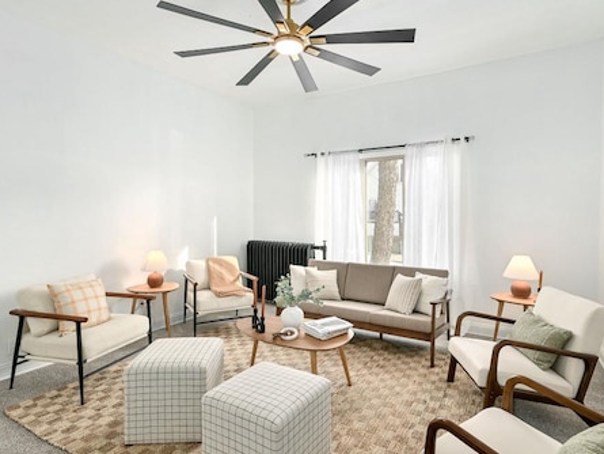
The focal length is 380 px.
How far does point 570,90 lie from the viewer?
3.81m

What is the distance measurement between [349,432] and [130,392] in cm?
134

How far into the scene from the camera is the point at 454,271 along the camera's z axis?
4.33 meters

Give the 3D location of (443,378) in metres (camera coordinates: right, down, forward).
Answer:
(1.17, 1.26, 3.10)

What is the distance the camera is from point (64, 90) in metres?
3.61

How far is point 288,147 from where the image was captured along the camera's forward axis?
5.65 metres

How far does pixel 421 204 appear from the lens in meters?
4.56

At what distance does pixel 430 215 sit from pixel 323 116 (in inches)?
81.2

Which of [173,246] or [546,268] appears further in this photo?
[173,246]

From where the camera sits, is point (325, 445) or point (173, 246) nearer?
point (325, 445)

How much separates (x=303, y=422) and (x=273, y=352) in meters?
1.87

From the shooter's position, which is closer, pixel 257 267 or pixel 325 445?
pixel 325 445

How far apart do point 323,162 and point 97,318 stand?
3391mm

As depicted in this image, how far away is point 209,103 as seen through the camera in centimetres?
520

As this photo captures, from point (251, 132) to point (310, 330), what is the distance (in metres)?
3.85

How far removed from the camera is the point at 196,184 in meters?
5.02

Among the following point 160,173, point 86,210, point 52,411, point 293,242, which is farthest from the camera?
point 293,242

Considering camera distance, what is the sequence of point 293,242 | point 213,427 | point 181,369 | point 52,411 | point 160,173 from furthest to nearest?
1. point 293,242
2. point 160,173
3. point 52,411
4. point 181,369
5. point 213,427

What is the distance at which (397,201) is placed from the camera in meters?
4.92

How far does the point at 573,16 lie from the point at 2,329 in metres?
5.53

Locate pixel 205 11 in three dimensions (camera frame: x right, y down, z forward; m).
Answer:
(-0.79, -1.77, 3.15)

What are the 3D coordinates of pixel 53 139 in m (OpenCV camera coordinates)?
(-2.29, -0.81, 3.52)

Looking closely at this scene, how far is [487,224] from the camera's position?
4.24 metres
